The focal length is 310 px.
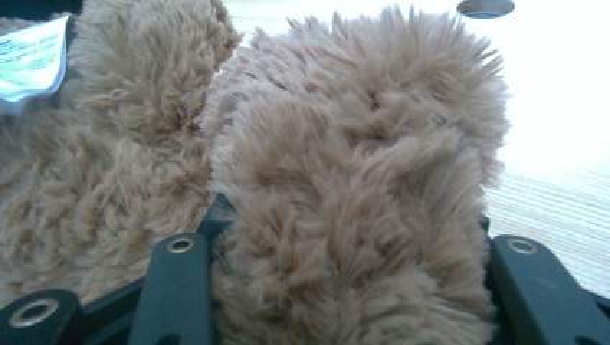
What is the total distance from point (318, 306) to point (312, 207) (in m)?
0.02

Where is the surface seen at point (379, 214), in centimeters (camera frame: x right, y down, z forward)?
(1.6, 0.9, 6.7)

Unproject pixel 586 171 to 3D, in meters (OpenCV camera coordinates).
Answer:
(0.152, 0.000, 0.168)

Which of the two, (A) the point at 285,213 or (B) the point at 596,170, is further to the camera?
(B) the point at 596,170

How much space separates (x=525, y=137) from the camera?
19.0cm

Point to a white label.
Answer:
[32,61]

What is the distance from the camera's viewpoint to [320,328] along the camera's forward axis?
0.06 m

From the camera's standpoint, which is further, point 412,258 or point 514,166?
point 514,166

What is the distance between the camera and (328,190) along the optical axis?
0.225ft

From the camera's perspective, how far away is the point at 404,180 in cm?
6.7

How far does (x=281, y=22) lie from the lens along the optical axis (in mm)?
366

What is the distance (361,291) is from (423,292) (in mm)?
13

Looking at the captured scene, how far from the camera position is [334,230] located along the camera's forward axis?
2.65 inches

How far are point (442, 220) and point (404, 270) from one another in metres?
0.01

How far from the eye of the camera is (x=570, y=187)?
0.16 metres

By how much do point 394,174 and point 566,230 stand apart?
0.450 feet

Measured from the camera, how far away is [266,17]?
1.251 feet

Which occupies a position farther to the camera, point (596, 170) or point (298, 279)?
point (596, 170)
